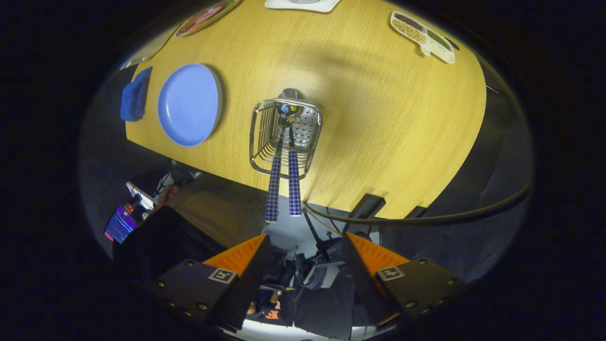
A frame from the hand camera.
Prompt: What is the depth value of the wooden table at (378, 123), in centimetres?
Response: Estimated at 22.4 centimetres.

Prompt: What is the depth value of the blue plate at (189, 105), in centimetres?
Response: Estimated at 21.6 centimetres.

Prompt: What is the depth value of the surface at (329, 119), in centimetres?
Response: Estimated at 23.1 centimetres.

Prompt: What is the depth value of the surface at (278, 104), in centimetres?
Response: Estimated at 21.4 centimetres.

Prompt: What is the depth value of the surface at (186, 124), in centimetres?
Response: Estimated at 24.3 centimetres.

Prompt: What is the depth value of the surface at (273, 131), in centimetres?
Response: Estimated at 25.1 centimetres.

